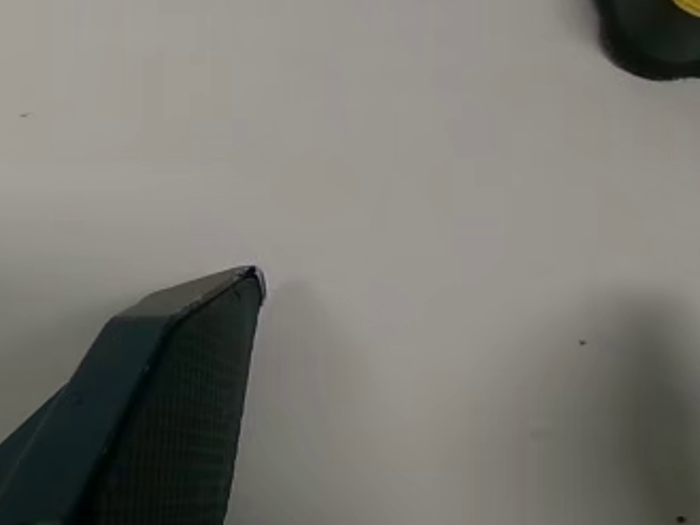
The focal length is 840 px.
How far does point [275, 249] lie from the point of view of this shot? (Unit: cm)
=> 11.6cm
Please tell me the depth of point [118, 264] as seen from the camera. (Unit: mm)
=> 110mm
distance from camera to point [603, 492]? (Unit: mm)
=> 105mm
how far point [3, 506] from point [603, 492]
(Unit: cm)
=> 7.1cm
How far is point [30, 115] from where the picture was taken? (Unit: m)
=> 0.122m
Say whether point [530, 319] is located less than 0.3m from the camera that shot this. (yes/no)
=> yes
